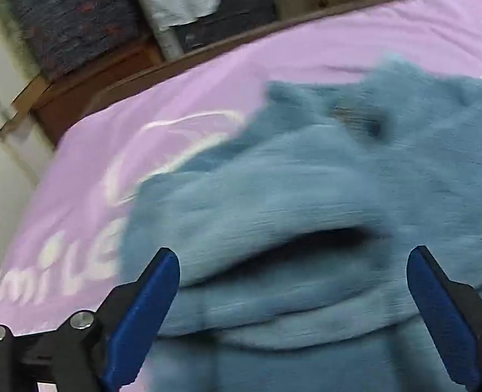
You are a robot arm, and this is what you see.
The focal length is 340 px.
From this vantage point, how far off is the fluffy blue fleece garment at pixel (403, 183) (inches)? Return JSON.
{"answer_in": 7.0}
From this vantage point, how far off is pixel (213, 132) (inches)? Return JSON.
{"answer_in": 13.8}
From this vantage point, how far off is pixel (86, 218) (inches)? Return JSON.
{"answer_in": 12.7}
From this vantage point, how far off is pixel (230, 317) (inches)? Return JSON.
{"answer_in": 6.0}
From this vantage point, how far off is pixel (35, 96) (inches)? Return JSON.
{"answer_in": 47.0}
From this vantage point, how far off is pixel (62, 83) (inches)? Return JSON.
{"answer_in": 47.3}
